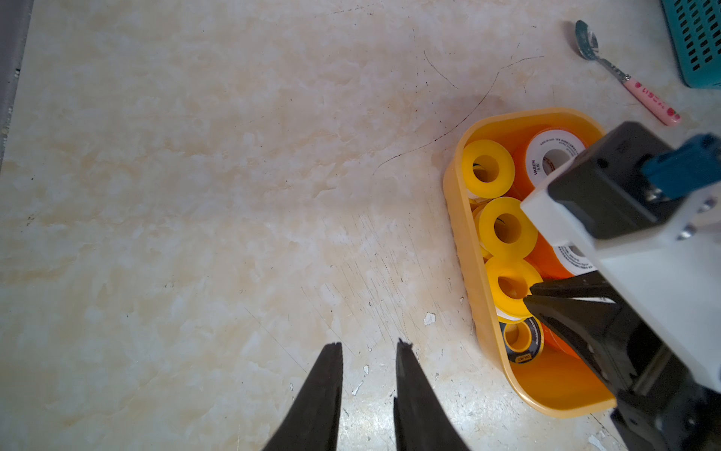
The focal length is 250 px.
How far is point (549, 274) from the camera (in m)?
0.251
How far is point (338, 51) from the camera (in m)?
0.311
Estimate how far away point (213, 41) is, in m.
0.302
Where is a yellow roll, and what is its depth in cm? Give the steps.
Pixel: (486, 165)
Opposite edges: (486, 140), (490, 198)
Span in the image = sqrt((490 - 486)^2 + (198 - 140)^2) = 58 px
Actual span: about 5.6 cm
Depth = focal length * actual span / span in the image = 250 * 5.6 / 58 = 24.1 cm
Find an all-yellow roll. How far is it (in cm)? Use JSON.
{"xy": [507, 230], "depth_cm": 25.5}
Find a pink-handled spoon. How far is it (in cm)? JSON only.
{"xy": [649, 97], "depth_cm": 32.2}
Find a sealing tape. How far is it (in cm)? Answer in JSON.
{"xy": [524, 334], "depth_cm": 24.9}
